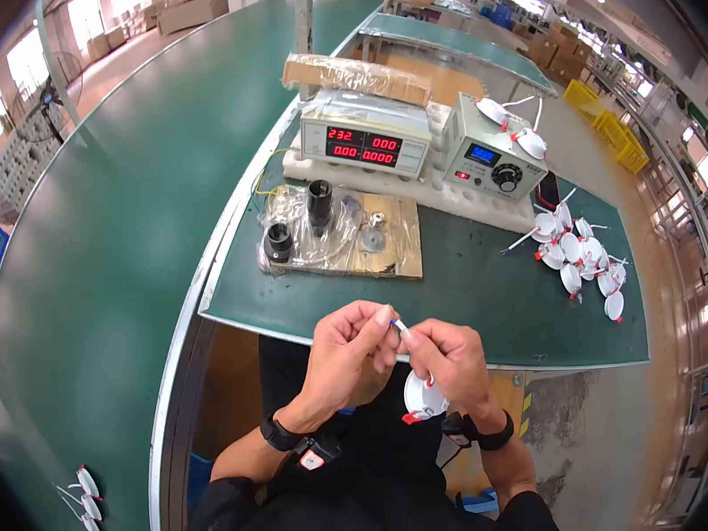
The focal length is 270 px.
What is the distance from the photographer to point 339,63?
1.402 feet

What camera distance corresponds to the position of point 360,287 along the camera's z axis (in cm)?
44.2

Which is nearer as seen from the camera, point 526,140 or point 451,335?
point 451,335

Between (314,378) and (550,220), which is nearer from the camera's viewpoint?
(314,378)

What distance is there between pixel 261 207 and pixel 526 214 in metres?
0.552

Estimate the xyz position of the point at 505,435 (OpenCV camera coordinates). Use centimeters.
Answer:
(19.3, 22.0, 25.9)

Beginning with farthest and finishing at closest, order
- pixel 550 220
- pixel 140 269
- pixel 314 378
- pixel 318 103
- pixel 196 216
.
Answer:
pixel 196 216
pixel 140 269
pixel 550 220
pixel 318 103
pixel 314 378

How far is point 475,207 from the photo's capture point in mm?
503

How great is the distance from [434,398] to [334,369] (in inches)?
5.24

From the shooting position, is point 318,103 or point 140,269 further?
point 140,269

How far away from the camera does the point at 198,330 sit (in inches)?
17.06

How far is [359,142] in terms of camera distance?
0.416 metres

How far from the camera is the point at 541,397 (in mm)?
1080

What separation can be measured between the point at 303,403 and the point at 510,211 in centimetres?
54.1

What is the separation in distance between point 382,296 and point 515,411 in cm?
118.6

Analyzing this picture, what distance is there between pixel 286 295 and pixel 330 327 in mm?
172

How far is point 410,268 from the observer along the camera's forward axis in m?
0.451

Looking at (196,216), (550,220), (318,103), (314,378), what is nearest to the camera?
(314,378)

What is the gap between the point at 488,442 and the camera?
0.273 m

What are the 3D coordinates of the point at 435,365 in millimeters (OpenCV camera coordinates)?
(81, 100, 251)

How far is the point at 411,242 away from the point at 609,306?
0.550m

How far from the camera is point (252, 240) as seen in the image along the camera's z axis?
0.460m

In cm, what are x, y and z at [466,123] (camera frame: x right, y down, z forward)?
(20.6, -26.1, 41.9)
